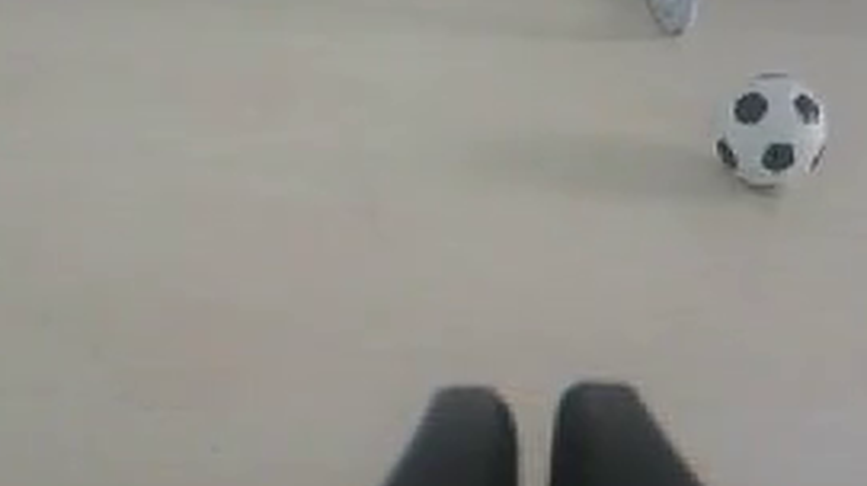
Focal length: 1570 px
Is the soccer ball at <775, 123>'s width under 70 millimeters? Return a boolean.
True

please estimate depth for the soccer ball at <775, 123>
0.49 meters

